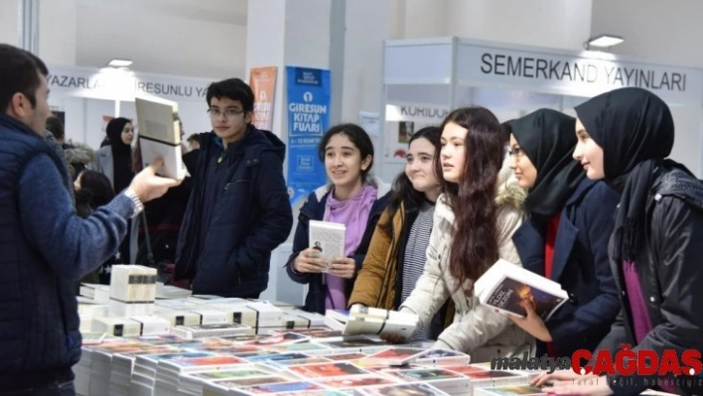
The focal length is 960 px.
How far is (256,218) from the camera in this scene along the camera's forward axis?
13.5ft

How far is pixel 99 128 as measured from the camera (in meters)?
12.0

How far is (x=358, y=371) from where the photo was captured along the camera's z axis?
2.52 metres

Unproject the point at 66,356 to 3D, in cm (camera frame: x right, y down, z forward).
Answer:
(-67, 37, 224)

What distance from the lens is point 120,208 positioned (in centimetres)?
241

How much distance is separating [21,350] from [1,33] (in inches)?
327

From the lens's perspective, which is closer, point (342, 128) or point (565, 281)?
point (565, 281)

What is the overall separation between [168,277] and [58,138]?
1.17 meters

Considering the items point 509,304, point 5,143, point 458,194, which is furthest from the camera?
point 458,194

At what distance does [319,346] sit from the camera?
2.88m

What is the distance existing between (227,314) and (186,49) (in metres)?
11.8

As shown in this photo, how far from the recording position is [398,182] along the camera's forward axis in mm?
3617

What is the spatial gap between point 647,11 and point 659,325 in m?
9.14

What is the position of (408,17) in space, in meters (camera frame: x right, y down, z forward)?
(0.74, -2.33, 12.33)

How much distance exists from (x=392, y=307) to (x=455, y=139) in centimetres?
77

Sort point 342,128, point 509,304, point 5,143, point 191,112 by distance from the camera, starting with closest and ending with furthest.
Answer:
point 5,143 < point 509,304 < point 342,128 < point 191,112

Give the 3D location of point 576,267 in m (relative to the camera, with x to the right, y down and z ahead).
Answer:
(0.66, 0.20, 2.80)

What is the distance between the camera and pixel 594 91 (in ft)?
23.8

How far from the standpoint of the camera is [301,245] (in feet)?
12.8

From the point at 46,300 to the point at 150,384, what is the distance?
1.61 ft

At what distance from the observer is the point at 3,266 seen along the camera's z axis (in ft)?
7.03

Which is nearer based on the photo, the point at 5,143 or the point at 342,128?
the point at 5,143

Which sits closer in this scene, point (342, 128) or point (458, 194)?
point (458, 194)
